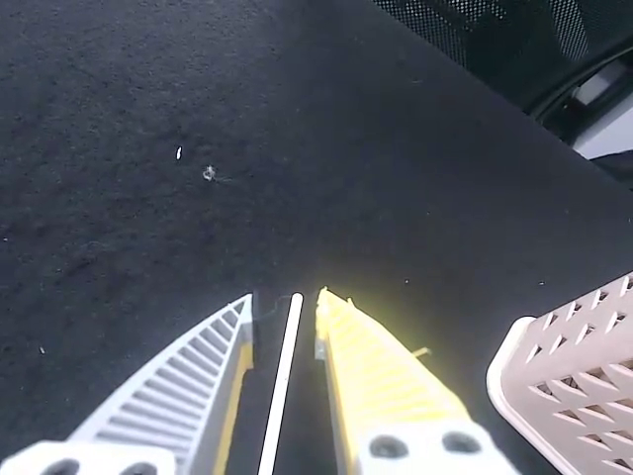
**Question:** Determine whether the surface at <430, 178> is positioned farther from the camera than the surface at <163, 460>. True or false?
**Answer:** True

**Question:** I need to know: is the surface at <166, 321> nearer the camera than the surface at <230, 75> is? True or false?
**Answer:** True

**Question:** between the surface at <152, 441> and the surface at <303, 406> which is further from camera
Reply in plain English.
**Answer:** Comparing the surface at <152, 441> with the surface at <303, 406>, the object at greater depth is the surface at <303, 406>.

**Question:** I want to know how far the surface at <268, 218> is from the camera. Answer in mm. Roughly is fine. Reply in plain English.
**Answer:** Looking through the camera, the surface at <268, 218> is about 251 mm away.

